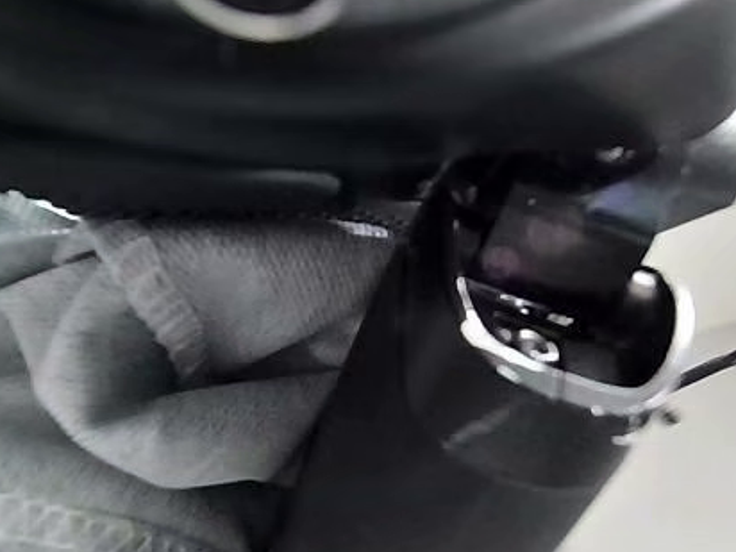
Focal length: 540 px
Q1. Compute the depth of the point at (x=442, y=170) in camera coordinates. (in centimeters)
A1. around 7.0 cm

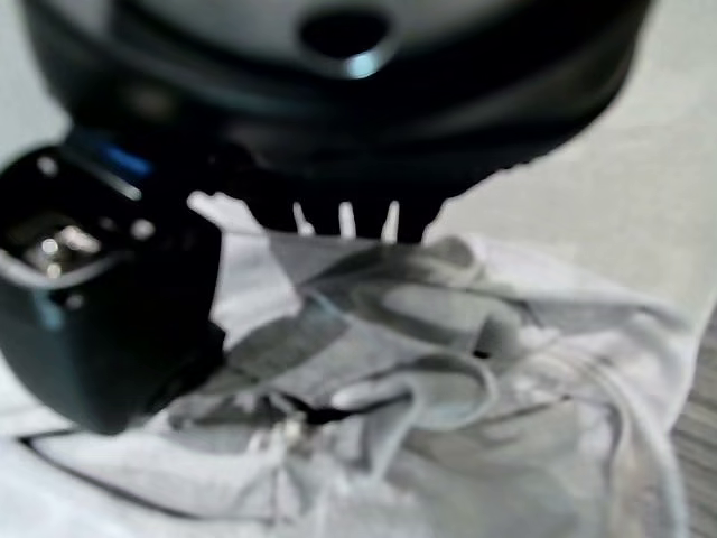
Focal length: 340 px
Q2. Compute the depth of the point at (x=667, y=352) in camera coordinates. (in centimeters)
A2. around 10.0 cm

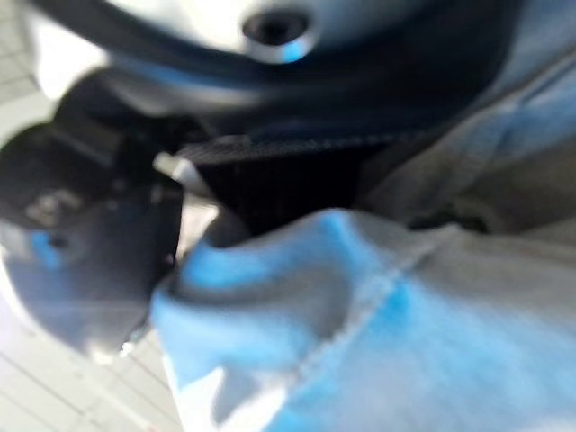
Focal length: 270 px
Q3. Compute the depth of the point at (x=368, y=121) in camera coordinates. (in centimeters)
A3. around 6.2 cm

